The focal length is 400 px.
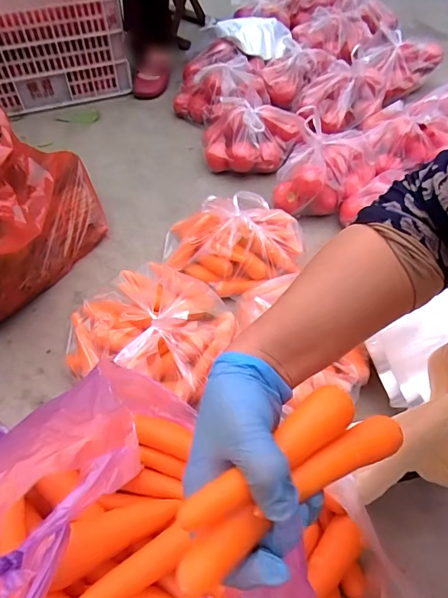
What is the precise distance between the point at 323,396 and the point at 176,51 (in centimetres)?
120.8

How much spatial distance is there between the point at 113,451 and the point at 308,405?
0.142 metres

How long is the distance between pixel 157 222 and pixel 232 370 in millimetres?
649

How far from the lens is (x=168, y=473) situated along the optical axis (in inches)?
16.43

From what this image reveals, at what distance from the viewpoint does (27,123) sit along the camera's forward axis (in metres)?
1.055

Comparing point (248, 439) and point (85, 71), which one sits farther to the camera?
point (85, 71)

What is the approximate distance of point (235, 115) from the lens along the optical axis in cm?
90.8

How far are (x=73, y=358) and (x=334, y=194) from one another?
0.611 metres

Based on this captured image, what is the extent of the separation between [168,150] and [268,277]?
0.485 metres

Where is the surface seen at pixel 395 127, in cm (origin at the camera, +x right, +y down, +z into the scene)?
(39.1, -39.1, 90.1)

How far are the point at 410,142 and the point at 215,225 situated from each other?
52.6cm

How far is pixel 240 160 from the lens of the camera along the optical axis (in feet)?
2.956

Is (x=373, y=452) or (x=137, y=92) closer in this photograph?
(x=373, y=452)

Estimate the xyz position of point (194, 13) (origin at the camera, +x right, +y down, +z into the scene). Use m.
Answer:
(-0.099, -0.952, 1.318)

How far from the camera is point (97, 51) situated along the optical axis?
104.4cm

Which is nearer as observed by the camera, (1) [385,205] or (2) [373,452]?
(2) [373,452]

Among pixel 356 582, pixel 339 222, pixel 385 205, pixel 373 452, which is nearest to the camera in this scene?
pixel 373 452

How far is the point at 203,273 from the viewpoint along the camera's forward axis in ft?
2.439

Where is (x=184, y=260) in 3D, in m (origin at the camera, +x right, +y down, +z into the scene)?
(-0.074, -0.072, 0.743)

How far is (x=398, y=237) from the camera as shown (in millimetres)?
304

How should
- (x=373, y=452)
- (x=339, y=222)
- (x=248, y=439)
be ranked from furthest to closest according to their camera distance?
1. (x=339, y=222)
2. (x=373, y=452)
3. (x=248, y=439)

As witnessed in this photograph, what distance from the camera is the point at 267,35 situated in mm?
1102

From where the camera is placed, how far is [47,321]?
72.2 cm
